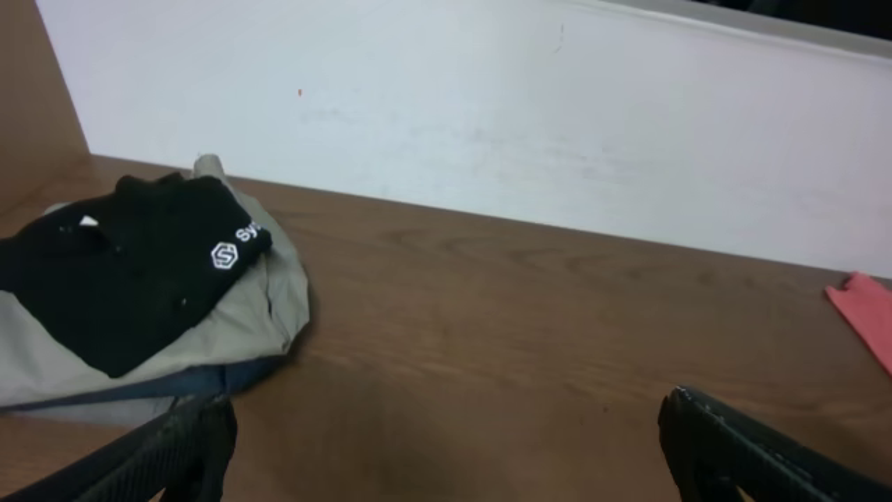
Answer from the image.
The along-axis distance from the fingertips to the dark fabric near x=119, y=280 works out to 274 millimeters.
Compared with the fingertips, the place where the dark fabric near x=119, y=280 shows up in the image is higher.
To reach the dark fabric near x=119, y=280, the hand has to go left.
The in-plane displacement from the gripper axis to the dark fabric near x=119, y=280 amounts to 293 millimeters left and 126 millimeters down.
